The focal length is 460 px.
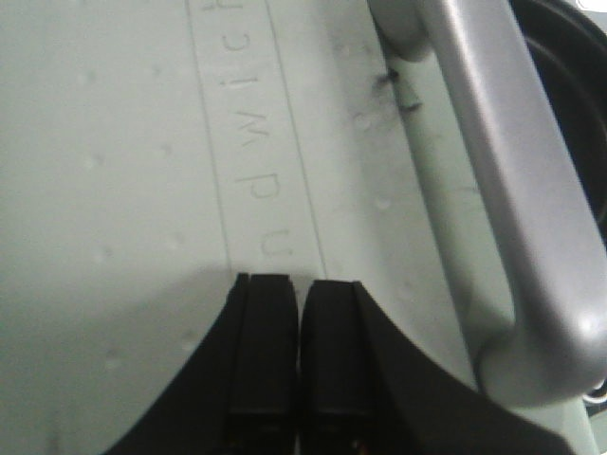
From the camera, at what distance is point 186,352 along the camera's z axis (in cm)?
11.7

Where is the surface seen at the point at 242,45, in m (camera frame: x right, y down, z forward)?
(-0.020, -0.051, 0.148)

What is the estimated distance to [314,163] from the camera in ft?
0.46

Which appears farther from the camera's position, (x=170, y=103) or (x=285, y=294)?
(x=170, y=103)

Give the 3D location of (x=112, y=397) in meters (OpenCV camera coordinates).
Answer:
(-0.046, 0.046, 0.112)

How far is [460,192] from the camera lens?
14.0cm

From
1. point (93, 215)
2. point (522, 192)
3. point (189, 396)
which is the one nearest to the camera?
point (189, 396)

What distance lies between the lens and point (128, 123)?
0.446ft

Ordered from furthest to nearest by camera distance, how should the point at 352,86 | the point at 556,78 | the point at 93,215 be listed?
the point at 556,78 → the point at 352,86 → the point at 93,215

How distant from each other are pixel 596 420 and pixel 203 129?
221 mm

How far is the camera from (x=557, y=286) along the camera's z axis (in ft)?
0.33

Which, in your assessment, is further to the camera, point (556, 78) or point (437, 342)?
point (556, 78)

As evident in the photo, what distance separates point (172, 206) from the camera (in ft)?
0.42

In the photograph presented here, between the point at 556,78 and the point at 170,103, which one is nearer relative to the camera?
the point at 170,103

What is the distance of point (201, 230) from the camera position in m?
0.13

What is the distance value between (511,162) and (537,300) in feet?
0.10

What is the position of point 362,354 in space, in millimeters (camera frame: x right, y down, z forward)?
(11, 28, 90)

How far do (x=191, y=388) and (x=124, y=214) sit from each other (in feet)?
0.21

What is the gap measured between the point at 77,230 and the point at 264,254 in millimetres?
49

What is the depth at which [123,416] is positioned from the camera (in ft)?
0.36

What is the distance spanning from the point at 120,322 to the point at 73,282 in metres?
0.02

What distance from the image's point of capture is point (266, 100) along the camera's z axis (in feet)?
0.47

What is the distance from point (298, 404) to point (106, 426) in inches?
2.23
